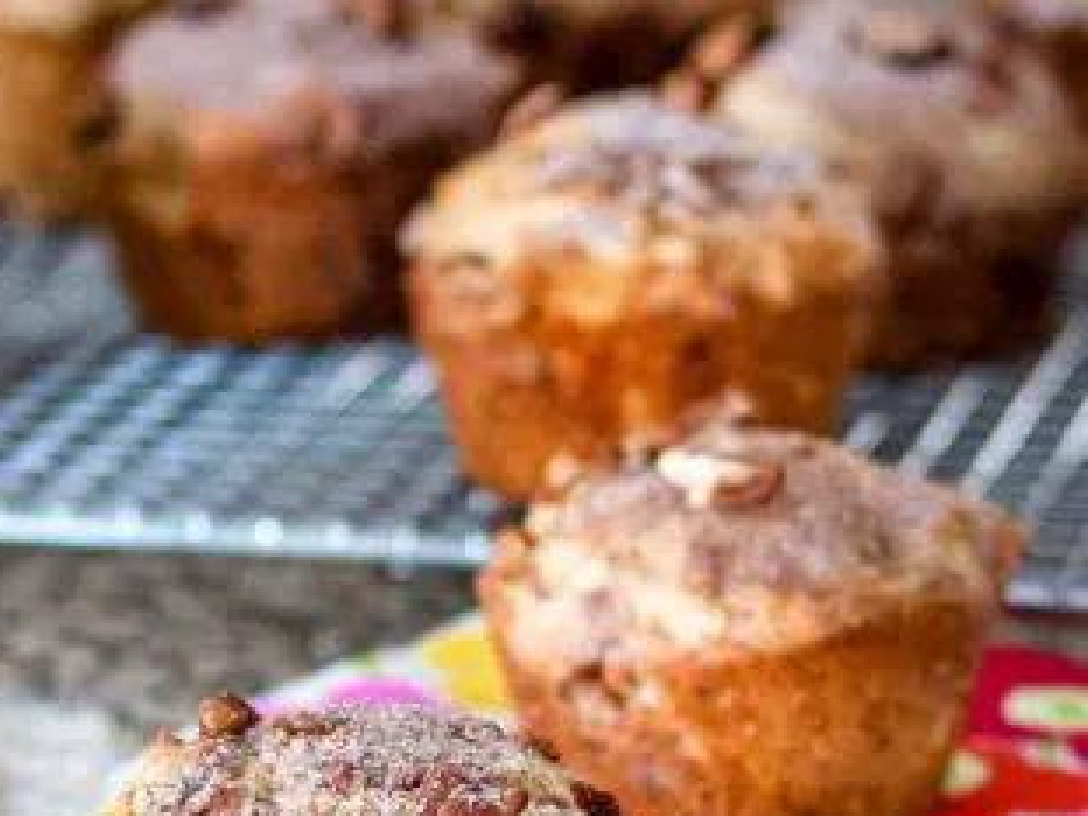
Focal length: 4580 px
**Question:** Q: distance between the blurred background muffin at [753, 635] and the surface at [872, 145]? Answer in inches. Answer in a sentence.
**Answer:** Measured point to point, the blurred background muffin at [753, 635] and the surface at [872, 145] are 10.2 inches apart.

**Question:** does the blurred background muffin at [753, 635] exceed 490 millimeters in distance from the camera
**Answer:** Yes.

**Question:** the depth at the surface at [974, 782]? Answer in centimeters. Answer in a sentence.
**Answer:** From where the picture was taken, the surface at [974, 782] is about 67.6 centimeters away.

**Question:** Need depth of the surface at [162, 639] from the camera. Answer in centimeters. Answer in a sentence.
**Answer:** The surface at [162, 639] sits 74.8 centimeters from the camera.

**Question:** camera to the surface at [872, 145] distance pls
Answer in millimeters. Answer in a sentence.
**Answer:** The z-distance from the camera to the surface at [872, 145] is 869 millimeters.

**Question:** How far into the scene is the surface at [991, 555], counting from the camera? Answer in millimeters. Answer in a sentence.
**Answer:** Looking through the camera, the surface at [991, 555] is about 660 millimeters away.

